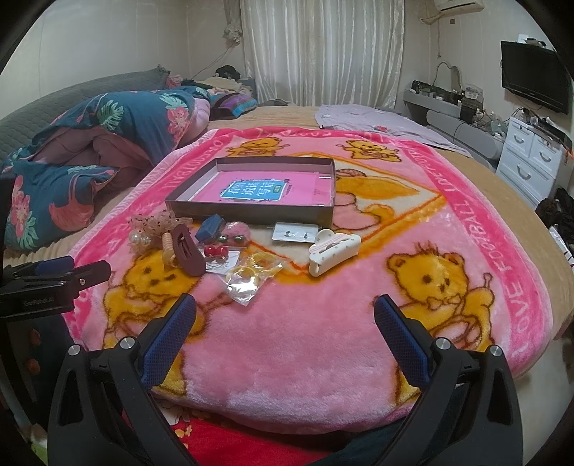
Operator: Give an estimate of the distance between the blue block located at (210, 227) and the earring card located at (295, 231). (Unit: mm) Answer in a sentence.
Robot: I get 124 mm.
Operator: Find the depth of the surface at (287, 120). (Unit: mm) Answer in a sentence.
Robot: It's about 1095 mm away.
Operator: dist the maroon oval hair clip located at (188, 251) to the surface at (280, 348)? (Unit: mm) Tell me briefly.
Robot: Estimated: 171 mm.
